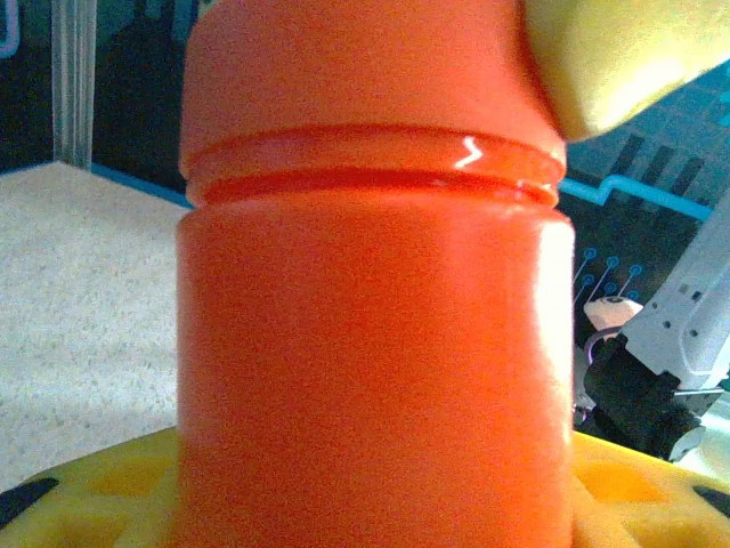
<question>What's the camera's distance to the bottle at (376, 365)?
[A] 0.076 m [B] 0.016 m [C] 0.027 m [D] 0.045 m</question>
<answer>[D]</answer>
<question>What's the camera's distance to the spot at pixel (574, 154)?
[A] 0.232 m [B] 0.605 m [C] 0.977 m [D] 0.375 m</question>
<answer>[B]</answer>
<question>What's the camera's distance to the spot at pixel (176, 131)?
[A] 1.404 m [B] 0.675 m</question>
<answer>[B]</answer>
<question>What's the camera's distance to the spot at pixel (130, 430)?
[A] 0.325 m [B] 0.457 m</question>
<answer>[A]</answer>
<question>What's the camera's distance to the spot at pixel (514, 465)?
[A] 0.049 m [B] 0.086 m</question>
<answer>[A]</answer>
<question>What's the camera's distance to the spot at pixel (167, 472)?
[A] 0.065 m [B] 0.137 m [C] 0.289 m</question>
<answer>[A]</answer>
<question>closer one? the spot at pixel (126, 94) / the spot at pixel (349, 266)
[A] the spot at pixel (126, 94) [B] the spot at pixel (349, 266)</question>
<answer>[B]</answer>
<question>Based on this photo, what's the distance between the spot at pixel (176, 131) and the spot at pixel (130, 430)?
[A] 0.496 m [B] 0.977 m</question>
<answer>[A]</answer>
